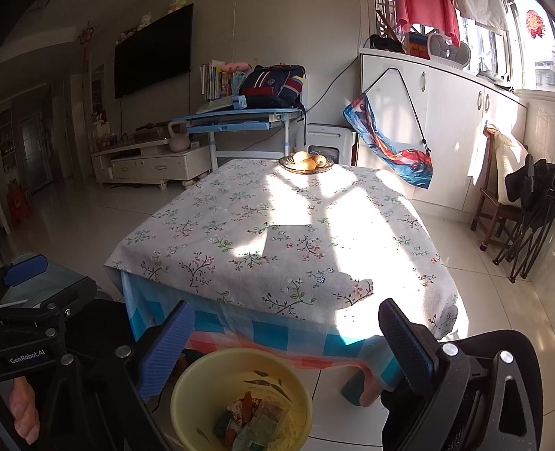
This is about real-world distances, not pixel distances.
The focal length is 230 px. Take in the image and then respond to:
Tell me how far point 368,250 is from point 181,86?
7.016 ft

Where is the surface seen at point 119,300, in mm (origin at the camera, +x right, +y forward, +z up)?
(-653, 747, -295)

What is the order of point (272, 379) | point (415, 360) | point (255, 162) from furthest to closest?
point (255, 162), point (272, 379), point (415, 360)

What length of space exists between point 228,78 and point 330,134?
0.87m

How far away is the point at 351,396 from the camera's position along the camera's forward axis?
0.42 metres

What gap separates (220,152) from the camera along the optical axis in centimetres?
167.6

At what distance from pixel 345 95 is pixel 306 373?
5.169 feet

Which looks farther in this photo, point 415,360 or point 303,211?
point 303,211

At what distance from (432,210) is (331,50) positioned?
1.28 m

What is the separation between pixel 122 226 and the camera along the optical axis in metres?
1.28

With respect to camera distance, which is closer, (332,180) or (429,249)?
(429,249)

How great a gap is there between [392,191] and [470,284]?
0.76 m

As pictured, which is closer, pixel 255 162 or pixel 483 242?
pixel 255 162

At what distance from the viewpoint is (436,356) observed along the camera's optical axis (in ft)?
0.18

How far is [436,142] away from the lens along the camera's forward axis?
1.07m

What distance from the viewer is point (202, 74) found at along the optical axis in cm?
137.1

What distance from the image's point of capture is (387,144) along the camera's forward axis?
3.846ft

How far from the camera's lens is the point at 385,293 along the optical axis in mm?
229

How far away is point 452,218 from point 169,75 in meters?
2.55

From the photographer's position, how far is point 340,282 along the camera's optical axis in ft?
0.79

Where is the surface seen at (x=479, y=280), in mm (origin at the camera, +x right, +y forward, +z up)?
(964, 758, -243)

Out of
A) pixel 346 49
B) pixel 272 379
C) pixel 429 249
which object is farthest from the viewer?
pixel 346 49

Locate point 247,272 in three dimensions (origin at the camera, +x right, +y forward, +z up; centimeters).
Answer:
(-3.6, 26.5, -5.5)
